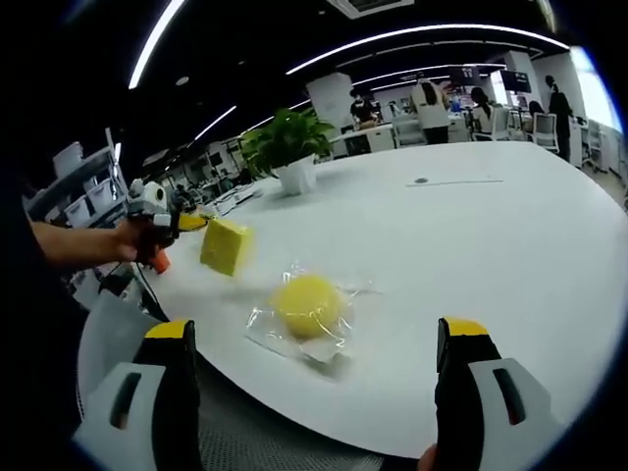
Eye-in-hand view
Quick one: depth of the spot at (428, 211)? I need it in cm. About 38.3 cm.
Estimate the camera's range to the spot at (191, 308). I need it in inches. I'd estimate 14.1 in.
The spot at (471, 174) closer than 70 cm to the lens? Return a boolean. true
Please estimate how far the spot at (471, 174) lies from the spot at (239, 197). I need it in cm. My estimate is 120.5 cm.
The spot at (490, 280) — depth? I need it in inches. Roughly 7.4 in.
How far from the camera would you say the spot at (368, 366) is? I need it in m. Roughly 0.173 m.
